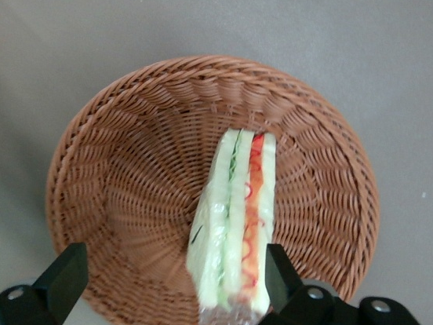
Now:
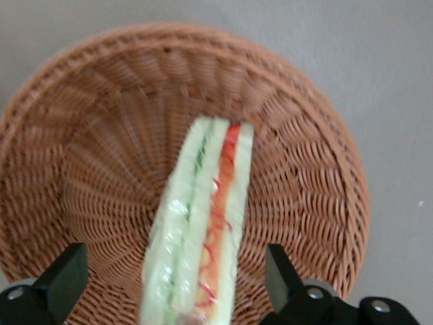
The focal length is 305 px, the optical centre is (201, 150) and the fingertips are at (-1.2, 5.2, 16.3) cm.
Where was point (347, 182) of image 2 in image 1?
[358, 180]
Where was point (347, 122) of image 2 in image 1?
[355, 128]
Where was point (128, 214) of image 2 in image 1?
[167, 216]
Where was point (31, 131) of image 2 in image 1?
[85, 150]
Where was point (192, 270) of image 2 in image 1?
[237, 259]
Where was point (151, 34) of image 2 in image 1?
[191, 66]
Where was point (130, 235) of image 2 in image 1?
[170, 235]
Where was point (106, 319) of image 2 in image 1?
[149, 309]
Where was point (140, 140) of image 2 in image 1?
[175, 151]
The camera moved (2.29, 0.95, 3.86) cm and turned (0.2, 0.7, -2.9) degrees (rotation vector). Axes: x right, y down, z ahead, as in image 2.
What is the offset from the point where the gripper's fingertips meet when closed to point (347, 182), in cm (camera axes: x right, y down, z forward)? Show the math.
In image 1: (358, 180)
Lens distortion: small
With the camera's turn undone = (358, 180) rotated by (-0.2, -0.7, 2.9) degrees = (352, 189)
Disparity in y = 189 - 182 = 7 px, too small to triangulate
Estimated depth ~ 20.7 cm
Right of the camera = (x - centre x) * depth / focal length = (347 - 201) * 20.7 / 305 = 9.9 cm
Down from the camera = (y - centre y) * depth / focal length = (182 - 150) * 20.7 / 305 = 2.2 cm
From the fingertips = (right, down, depth) - fingertips = (9.9, 2.2, 20.7) - (-1.2, 5.2, 16.3) = (11.1, -3.0, 4.4) cm
Would the fingertips close on that exact spot? no
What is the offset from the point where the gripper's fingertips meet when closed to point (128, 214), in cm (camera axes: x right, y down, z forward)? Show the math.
In image 1: (167, 216)
Lens distortion: small
With the camera's turn undone = (167, 216) rotated by (-0.2, -0.7, 2.9) degrees = (160, 215)
Disparity in x = 160 - 128 = 32 px
Pixels from centre = 160 - 201 = -41 px
Depth = (focal length * move right - pixels from centre * move ahead) / disparity = (305 * 2.29 - (-41) * 3.86) / 32 = (698.45 - (-158.26)) / 32 = 856.71 / 32 = 26.8 cm
Right of the camera = (x - centre x) * depth / focal length = (128 - 201) * 26.8 / 305 = -6.4 cm
Down from the camera = (y - centre y) * depth / focal length = (214 - 150) * 26.8 / 305 = 5.6 cm
From the fingertips = (right, down, depth) - fingertips = (-6.4, 5.6, 26.8) - (-1.2, 5.2, 16.3) = (-5.2, 0.4, 10.5) cm
Would the fingertips close on that exact spot? no
